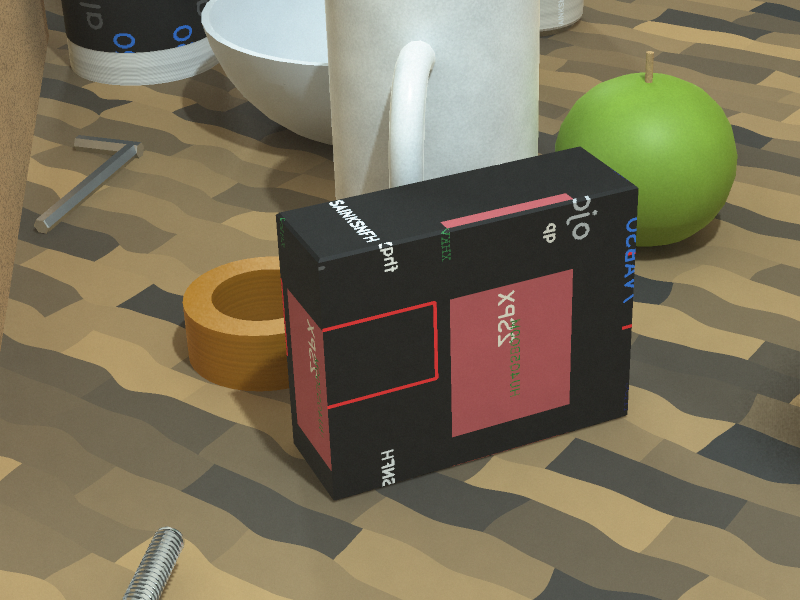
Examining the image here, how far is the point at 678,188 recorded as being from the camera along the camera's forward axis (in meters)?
0.50

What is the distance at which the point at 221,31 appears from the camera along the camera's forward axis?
0.62 meters

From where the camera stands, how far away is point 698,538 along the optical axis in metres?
0.39

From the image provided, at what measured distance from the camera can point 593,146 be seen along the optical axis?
0.50 metres

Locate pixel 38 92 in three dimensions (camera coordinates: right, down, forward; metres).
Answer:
(-0.155, -0.089, 0.664)

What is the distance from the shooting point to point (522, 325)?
16.04 inches

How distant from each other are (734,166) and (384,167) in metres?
0.12

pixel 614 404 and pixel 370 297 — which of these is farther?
pixel 614 404

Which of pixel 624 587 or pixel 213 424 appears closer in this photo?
pixel 624 587

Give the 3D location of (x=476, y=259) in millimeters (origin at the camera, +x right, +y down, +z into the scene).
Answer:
(19, -10, 392)

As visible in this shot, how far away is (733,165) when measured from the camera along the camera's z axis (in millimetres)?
509

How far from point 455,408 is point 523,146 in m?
0.11

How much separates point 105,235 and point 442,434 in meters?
0.19

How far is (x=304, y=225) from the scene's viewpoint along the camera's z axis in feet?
1.27

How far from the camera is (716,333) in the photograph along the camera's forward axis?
1.565ft

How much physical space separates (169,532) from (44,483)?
0.191 ft

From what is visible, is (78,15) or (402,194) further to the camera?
(78,15)

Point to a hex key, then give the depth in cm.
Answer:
[94, 180], 57.8 cm
